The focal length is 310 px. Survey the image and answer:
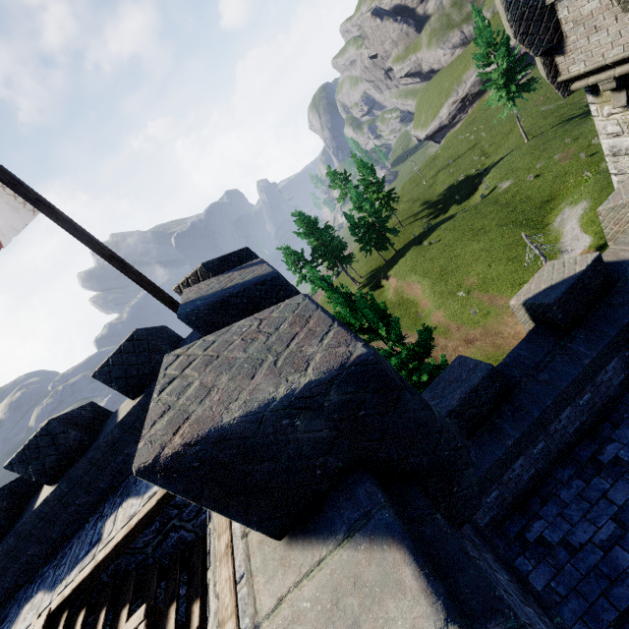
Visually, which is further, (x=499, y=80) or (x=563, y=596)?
(x=499, y=80)

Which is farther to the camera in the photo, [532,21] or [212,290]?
[532,21]

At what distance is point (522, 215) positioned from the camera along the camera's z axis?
1113 inches

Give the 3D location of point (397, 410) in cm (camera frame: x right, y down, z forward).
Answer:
(49, 56, 185)

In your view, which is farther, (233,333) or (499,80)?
(499,80)

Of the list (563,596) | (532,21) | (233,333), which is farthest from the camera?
(532,21)

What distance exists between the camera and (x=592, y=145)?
92.9 feet

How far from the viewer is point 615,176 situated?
920cm

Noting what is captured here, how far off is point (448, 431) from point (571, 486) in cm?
647

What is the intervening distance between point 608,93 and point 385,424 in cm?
1093

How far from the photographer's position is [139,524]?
5.34m

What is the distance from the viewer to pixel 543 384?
242 inches

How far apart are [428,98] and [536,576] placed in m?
83.0

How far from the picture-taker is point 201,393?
6.14 ft

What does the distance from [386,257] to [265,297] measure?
43.5 meters

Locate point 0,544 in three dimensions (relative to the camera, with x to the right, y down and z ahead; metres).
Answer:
(-6.50, 4.77, 6.51)

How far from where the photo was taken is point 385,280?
39.1m

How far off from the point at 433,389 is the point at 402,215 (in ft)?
159

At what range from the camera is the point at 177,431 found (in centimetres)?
161

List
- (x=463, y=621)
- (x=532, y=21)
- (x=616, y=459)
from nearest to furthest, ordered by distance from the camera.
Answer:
(x=463, y=621), (x=616, y=459), (x=532, y=21)

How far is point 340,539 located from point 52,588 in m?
7.76

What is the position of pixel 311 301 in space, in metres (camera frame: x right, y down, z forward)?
(-0.03, -0.11, 2.64)

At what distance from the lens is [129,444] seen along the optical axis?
22.1 ft
